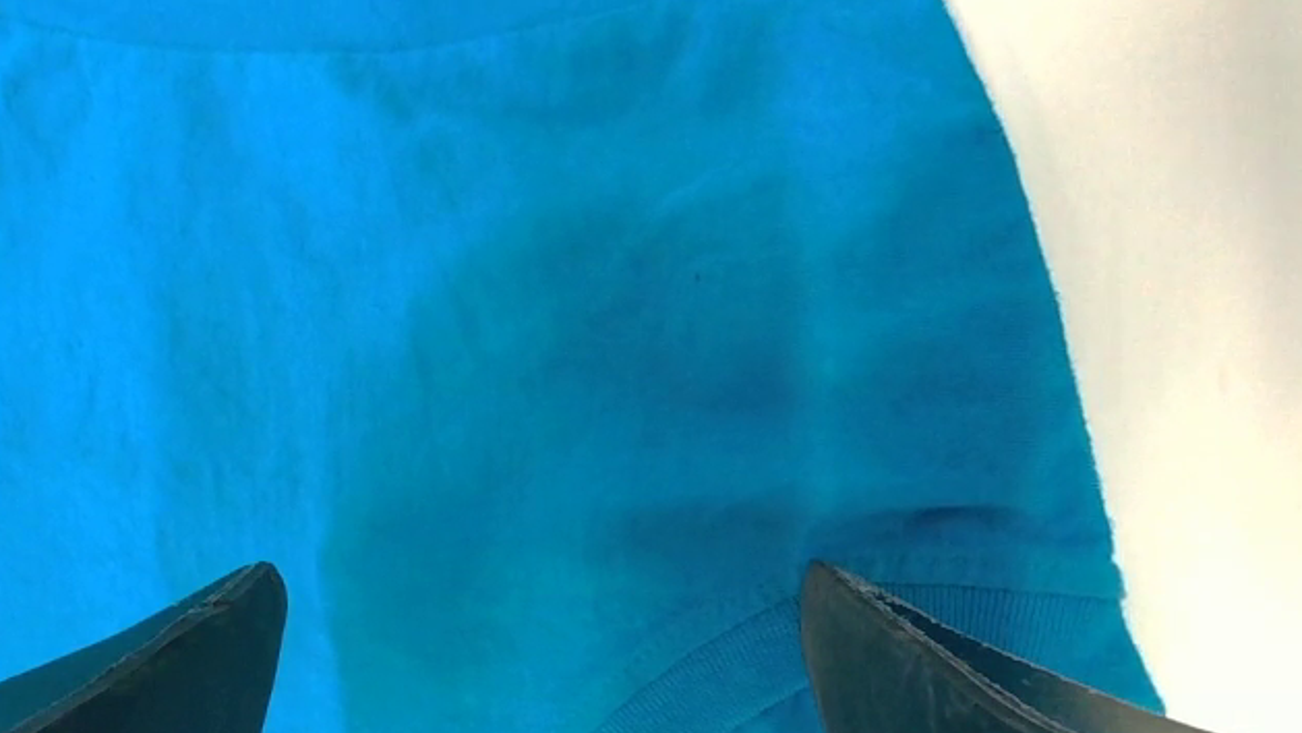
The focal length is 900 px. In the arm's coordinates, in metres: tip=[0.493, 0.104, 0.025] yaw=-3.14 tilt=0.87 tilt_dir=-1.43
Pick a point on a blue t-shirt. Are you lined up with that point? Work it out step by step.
Blue t-shirt: pixel (499, 303)
Where the gripper would land if lowered vertically: (553, 574)
Gap right in the picture ~ -0.009 m
Gap up in the picture ~ 0.049 m
Picture right, in the arm's axes = (cos(yaw), sin(yaw)) = (cos(-3.14), sin(-3.14)) = (-1.000, -0.002)
Picture up, in the arm's axes = (-sin(yaw), cos(yaw)) = (0.002, -1.000)
Move = gap right * picture right + gap up * picture up = -0.009 * (-1.000, -0.002) + 0.049 * (0.002, -1.000) = (0.009, -0.049) m
New position = tip + move = (0.493, 0.104) + (0.009, -0.049) = (0.502, 0.055) m
Distance to move = sqrt(0.009**2 + (-0.049)**2) = 0.050 m
Lined up (within 0.02 m)? 0.050 >= 0.02, so no
